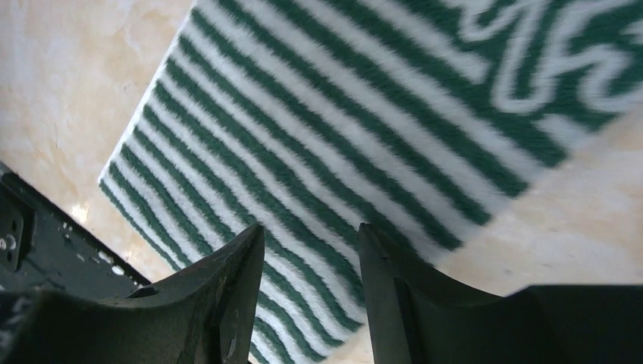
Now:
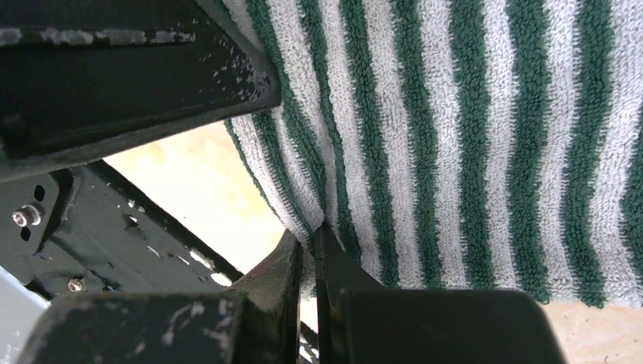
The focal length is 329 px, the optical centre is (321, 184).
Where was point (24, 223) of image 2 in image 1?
[5, 246]
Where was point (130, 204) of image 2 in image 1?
[64, 225]
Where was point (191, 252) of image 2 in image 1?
[99, 254]
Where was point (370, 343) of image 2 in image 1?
on the gripper
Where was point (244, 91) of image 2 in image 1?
moved
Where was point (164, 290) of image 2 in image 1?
[89, 286]
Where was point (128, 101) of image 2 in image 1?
moved
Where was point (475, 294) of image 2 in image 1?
on the gripper
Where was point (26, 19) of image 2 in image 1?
moved
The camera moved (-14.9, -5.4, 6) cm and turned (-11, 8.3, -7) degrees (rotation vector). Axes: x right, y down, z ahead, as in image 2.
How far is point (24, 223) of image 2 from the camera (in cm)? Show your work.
Same point in image 1: (5, 246)
Lens distortion: small
With the camera's turn undone = (5, 246) rotated by (11, -8.3, 7) degrees = (-101, 139)
Shift in x = -101 - 24 = -125 px
Pixels from centre = -101 - 321 = -422 px
Depth = (focal length · move right - pixels from centre · move ahead) / shift = (329 · (-14.9) - (-422) · 6) / (-125) = (-4902.1 - (-2532)) / (-125) = -2370.1 / (-125) = 19.0 cm
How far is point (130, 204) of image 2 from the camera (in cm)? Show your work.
Same point in image 1: (64, 225)
Lens distortion: small
With the camera's turn undone = (64, 225) rotated by (11, -8.3, 7) degrees = (-24, 123)
Shift in x = -24 - 130 = -154 px
Pixels from centre = -24 - 321 = -345 px
Depth = (focal length · move right - pixels from centre · move ahead) / shift = (329 · (-14.9) - (-345) · 6) / (-154) = (-4902.1 - (-2070)) / (-154) = -2832.1 / (-154) = 18.4 cm
